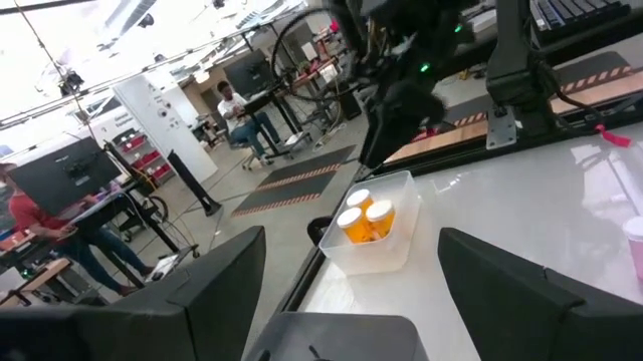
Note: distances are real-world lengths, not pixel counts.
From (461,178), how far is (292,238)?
2150mm

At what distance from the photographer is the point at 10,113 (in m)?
3.99

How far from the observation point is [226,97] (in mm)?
4220

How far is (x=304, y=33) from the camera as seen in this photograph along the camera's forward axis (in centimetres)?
478.5

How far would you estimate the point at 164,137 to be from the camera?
4.69 m

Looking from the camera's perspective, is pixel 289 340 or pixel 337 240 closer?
pixel 289 340

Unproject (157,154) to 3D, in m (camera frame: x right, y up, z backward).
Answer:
(-2.507, 0.431, -4.857)

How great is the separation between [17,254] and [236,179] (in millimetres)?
2901

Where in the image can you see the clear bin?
(374,238)

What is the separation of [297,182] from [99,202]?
187.4 centimetres

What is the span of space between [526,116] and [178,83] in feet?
18.15

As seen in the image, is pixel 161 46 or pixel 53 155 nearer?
pixel 53 155

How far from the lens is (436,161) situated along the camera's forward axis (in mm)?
656

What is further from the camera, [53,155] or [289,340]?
[53,155]

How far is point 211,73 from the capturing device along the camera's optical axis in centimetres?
524.3

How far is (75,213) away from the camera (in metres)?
2.81

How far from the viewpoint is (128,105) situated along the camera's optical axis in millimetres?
4368

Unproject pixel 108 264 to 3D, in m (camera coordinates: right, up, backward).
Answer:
(-2.206, -0.824, -3.286)
